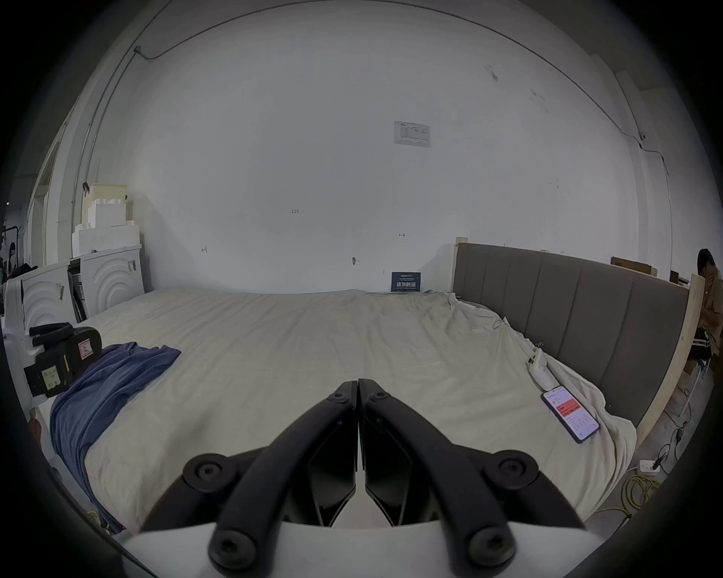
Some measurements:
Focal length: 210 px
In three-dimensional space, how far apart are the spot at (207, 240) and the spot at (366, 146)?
Roughly 114 cm.
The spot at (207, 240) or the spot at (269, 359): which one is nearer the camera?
The spot at (269, 359).
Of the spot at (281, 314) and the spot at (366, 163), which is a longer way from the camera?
The spot at (366, 163).
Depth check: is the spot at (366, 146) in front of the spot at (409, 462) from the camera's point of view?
No.
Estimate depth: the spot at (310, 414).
Roughly 7 cm.
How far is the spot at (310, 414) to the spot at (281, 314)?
Roughly 80 cm.
